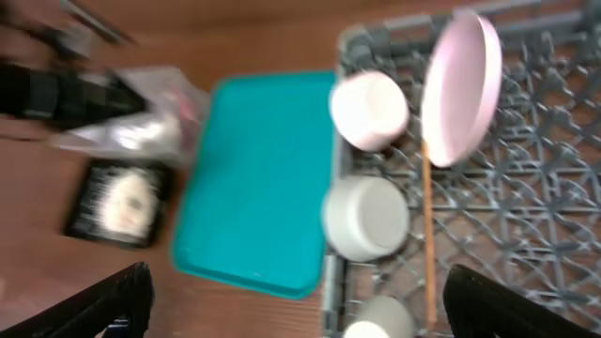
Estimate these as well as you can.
Please say which way the dish rack at pixel (516,197) must be moved horizontally for it to be centred in this photo.
1. left
2. right
1
In the photo, is the dish rack at pixel (516,197) further right or further left than the teal tray at pixel (249,244)?
1. left
2. right
2
For the teal tray at pixel (249,244), the stationary target, which direction must the small white cup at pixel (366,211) be moved horizontally in the image?
1. left
2. right
1
